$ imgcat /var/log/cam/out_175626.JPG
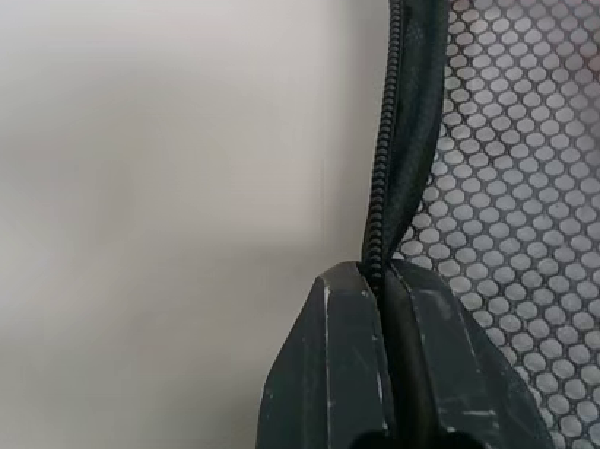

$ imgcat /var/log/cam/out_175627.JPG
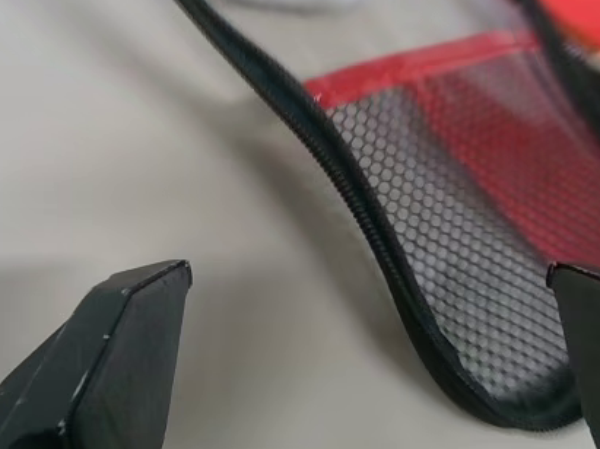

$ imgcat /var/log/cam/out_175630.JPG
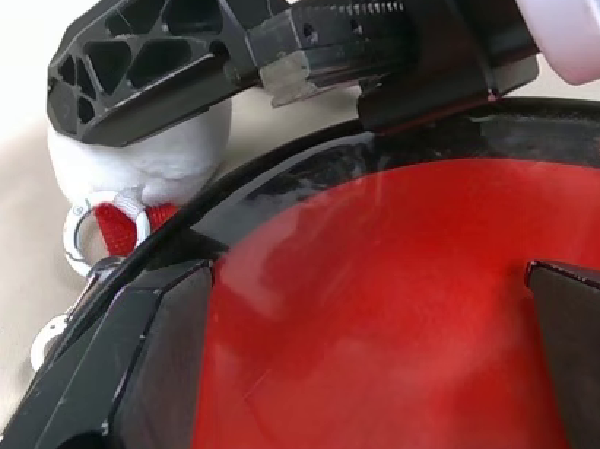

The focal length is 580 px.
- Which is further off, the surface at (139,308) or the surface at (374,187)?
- the surface at (374,187)
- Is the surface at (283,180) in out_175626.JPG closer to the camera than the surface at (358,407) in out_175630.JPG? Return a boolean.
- false
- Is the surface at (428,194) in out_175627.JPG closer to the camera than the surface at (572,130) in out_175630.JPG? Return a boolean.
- false
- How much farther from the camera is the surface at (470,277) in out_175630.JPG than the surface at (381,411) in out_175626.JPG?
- 1.9 inches
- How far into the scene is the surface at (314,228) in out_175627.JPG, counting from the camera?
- 6.7 inches
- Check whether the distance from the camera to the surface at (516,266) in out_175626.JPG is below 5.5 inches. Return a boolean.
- true
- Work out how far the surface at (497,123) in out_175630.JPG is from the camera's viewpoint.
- 5.2 inches
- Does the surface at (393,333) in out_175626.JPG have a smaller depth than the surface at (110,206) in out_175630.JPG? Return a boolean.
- true
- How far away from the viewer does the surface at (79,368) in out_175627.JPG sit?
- 2.6 inches
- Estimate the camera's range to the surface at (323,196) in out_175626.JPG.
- 4.8 inches
